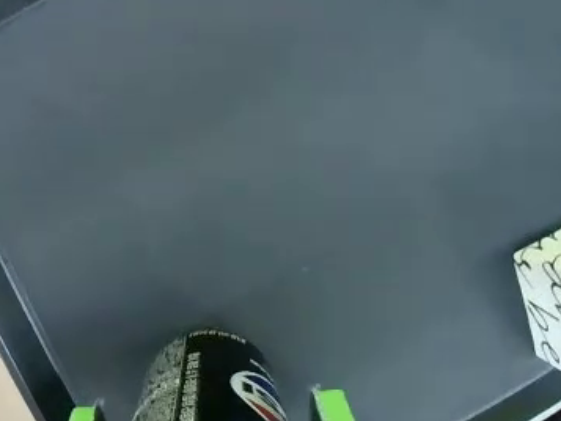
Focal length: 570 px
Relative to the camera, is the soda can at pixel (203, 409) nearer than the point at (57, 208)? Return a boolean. True
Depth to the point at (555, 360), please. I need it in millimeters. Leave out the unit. 218
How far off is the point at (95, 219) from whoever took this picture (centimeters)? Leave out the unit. 21
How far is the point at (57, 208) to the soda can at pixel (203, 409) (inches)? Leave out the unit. 5
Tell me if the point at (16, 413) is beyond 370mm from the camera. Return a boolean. False
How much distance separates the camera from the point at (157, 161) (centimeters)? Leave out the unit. 21
